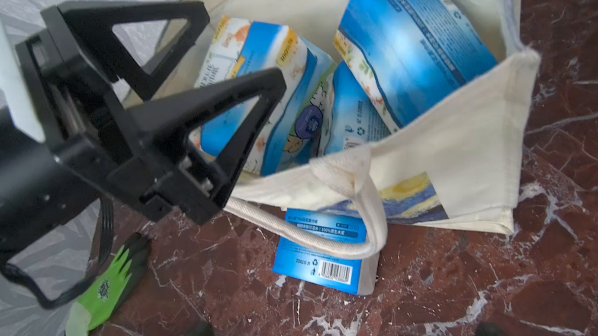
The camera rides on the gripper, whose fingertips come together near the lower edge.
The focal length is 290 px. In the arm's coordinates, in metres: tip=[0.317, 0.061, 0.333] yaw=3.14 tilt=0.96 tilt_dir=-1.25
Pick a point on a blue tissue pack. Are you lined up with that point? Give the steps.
Blue tissue pack: pixel (409, 46)
Going straight down, the gripper lands at: (451, 317)
Gap right in the picture ≈ 0.022 m (as if seen from straight overhead; perspective puts the point's pixel left of the landing spot)
Gap up in the picture ≈ 0.178 m
Picture right, in the arm's axes = (cos(yaw), sin(yaw)) = (cos(3.14), sin(3.14)) = (-1.000, 0.002)
Picture up, in the arm's axes = (-sin(yaw), cos(yaw)) = (-0.002, -1.000)
Move = gap right × picture right + gap up × picture up = 0.022 × (-1.000, 0.002) + 0.178 × (-0.002, -1.000) = (-0.022, -0.178) m
New position = tip + move = (0.317, 0.061) + (-0.022, -0.178) = (0.295, -0.117) m
Length of the move = √((-0.022)² + (-0.178)²) = 0.179 m
Lined up (within 0.02 m)? 0.179 ≥ 0.02, so no
